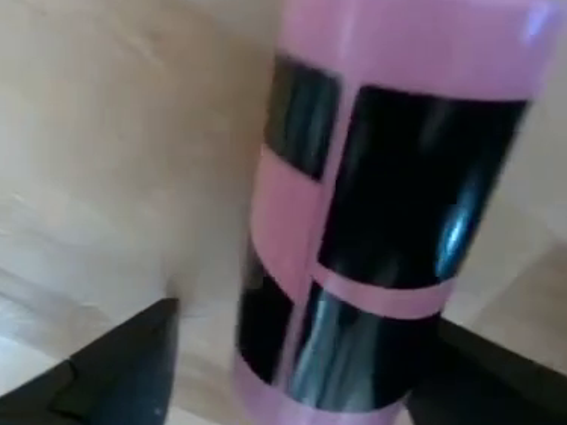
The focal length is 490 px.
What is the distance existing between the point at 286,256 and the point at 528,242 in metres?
0.058

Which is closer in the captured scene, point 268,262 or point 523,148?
point 268,262

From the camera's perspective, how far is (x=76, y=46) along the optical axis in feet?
0.263

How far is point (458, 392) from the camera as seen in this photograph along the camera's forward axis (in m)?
0.080

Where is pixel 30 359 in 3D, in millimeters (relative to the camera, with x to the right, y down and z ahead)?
(-62, 36, 114)

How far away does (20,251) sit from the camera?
99mm

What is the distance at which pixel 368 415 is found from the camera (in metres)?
0.078

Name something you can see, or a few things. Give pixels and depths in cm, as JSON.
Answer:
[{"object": "black label", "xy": [390, 220], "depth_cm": 6.2}]

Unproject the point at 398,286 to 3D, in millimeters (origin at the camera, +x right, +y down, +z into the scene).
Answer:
(15, 10, 66)

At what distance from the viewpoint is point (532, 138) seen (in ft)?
0.300

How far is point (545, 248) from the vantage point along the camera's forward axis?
0.103 metres

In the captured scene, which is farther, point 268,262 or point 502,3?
point 268,262

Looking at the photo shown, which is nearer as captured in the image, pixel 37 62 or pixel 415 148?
pixel 415 148

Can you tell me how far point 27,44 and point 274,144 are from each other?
0.047 metres

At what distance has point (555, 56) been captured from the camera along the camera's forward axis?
85mm

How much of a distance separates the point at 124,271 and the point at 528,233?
0.270ft

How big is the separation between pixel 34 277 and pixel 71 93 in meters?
0.043

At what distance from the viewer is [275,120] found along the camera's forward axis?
0.067 m
